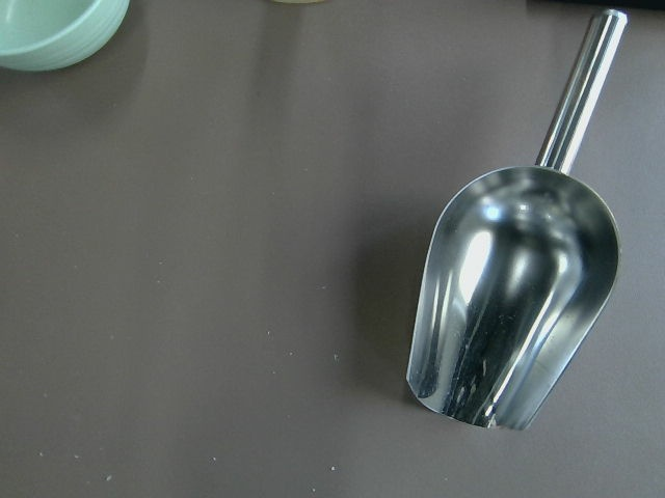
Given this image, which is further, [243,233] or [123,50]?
[123,50]

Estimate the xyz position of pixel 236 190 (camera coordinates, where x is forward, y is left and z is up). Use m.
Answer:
(0.312, 0.063, 0.037)

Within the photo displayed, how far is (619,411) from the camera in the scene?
27.5 centimetres

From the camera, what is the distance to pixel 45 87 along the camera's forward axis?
0.333m

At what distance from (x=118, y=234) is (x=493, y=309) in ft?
0.775

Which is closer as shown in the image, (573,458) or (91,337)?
(573,458)

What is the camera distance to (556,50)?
314 millimetres

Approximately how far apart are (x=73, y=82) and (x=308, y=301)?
0.224m

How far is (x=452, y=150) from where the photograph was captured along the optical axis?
0.307 meters

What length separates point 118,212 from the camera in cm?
31.4

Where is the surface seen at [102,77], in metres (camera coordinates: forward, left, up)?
(0.331, 0.160, 0.118)

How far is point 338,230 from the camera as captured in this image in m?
0.303

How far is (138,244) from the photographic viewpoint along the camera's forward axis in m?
0.310

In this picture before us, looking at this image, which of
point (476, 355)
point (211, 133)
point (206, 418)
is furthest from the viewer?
point (211, 133)

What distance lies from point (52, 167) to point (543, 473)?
0.362m

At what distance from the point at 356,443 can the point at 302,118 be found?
20.6 centimetres

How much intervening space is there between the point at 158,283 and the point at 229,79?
0.474 feet

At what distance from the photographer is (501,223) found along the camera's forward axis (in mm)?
271

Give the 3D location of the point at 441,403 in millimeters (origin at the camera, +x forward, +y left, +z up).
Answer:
(271, -60, -88)

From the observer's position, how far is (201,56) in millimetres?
329

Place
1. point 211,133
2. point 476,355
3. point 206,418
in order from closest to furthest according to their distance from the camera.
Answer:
point 476,355
point 206,418
point 211,133

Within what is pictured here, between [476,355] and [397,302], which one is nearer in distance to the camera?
[476,355]

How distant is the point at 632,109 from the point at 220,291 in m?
0.285
